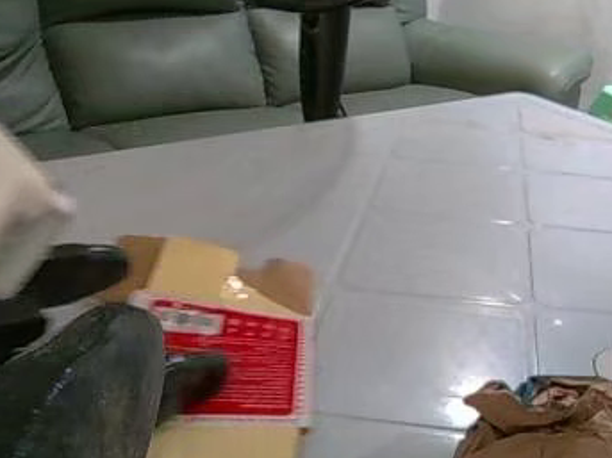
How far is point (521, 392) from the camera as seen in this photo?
265 mm

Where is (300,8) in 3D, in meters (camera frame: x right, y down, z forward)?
(-0.005, -0.246, 0.831)

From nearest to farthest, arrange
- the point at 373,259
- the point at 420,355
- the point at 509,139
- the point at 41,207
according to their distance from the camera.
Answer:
the point at 41,207 → the point at 420,355 → the point at 373,259 → the point at 509,139

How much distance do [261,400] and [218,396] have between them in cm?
1.7

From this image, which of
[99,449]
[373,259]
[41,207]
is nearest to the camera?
[99,449]

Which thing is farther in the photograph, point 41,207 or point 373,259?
point 373,259

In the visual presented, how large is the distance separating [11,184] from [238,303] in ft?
0.549

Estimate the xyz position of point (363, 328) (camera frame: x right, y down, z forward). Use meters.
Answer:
(0.028, 0.049, 0.352)

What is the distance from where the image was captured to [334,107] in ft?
2.982

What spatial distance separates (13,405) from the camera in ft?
0.225

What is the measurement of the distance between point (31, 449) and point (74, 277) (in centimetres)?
25.0

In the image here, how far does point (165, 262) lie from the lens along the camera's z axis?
359 millimetres

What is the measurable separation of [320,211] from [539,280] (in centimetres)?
14.8

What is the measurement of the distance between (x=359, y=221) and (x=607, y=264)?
0.158 meters

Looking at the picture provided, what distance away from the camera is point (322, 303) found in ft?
1.209

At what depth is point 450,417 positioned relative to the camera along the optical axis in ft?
0.964

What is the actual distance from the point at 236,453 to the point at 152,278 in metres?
0.117

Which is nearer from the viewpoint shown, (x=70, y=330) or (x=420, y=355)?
(x=70, y=330)

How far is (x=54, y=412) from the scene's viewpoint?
69mm

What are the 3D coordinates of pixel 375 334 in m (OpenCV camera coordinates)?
(0.034, 0.052, 0.348)

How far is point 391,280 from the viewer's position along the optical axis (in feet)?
1.311

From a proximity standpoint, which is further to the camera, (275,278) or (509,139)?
(509,139)

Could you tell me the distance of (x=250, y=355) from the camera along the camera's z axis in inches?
12.42
